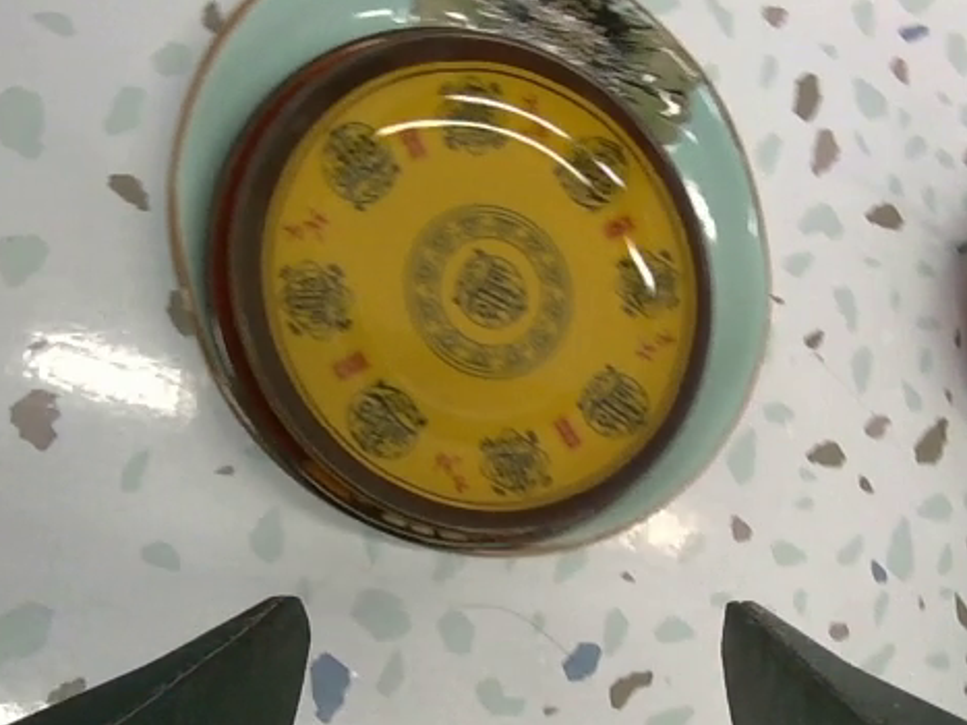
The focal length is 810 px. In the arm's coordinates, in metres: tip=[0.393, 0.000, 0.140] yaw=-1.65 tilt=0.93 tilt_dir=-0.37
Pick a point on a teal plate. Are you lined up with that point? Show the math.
Teal plate: at (288, 21)
Where the gripper would land if lowered vertically: (392, 568)
Gap right in the image ≈ -0.037 m
Gap up in the image ≈ 0.162 m
Image right, in the arm's axes = (cos(yaw), sin(yaw)) = (cos(-1.65), sin(-1.65)) = (-0.079, -0.997)
Image up, in the arm's axes = (-sin(yaw), cos(yaw)) = (0.997, -0.079)
Move = gap right × image right + gap up × image up = -0.037 × (-0.079, -0.997) + 0.162 × (0.997, -0.079) = (0.164, 0.024) m
Target = tip + move = (0.393, 0.000) + (0.164, 0.024) = (0.557, 0.024) m
Distance to move = √(0.164² + 0.024²) = 0.166 m
Lined up (within 0.02 m)? 0.166 ≥ 0.02, so no
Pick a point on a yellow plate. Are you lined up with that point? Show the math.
Yellow plate: at (464, 253)
Where the gripper would land if lowered vertically: (392, 568)
Gap right in the image ≈ 0.017 m
Gap up in the image ≈ 0.100 m
Image right, in the arm's axes = (cos(yaw), sin(yaw)) = (cos(-1.65), sin(-1.65)) = (-0.079, -0.997)
Image up, in the arm's axes = (-sin(yaw), cos(yaw)) = (0.997, -0.079)
Move = gap right × image right + gap up × image up = 0.017 × (-0.079, -0.997) + 0.100 × (0.997, -0.079) = (0.098, -0.025) m
Target = tip + move = (0.393, 0.000) + (0.098, -0.025) = (0.491, -0.025) m
Distance to move = √(0.098² + (-0.025)²) = 0.101 m
Lined up (within 0.02 m)? 0.101 ≥ 0.02, so no
